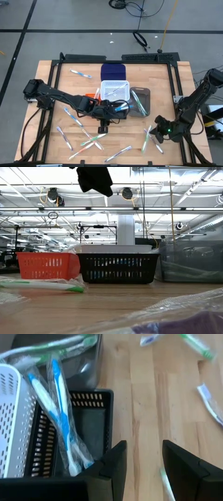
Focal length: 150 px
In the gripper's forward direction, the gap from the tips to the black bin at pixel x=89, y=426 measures 147 mm.
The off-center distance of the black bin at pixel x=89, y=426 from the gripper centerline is 82 mm to the left.
